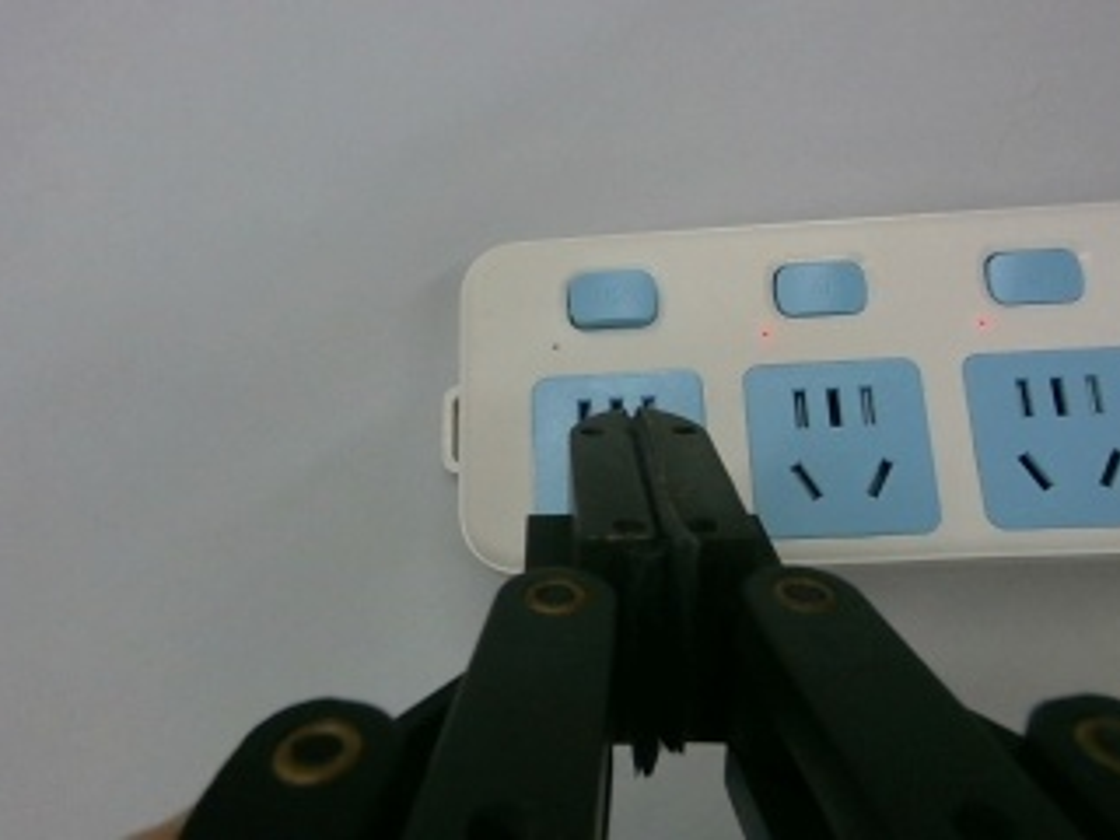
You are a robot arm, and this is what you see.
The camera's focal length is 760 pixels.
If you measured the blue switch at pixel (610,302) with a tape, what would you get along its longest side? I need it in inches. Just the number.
0.7
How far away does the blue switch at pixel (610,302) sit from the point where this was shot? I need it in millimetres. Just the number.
157
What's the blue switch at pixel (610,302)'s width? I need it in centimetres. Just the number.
1.2
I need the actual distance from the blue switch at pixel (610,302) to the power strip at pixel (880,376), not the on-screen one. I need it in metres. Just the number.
0.055
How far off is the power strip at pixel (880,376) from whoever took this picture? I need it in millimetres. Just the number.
149
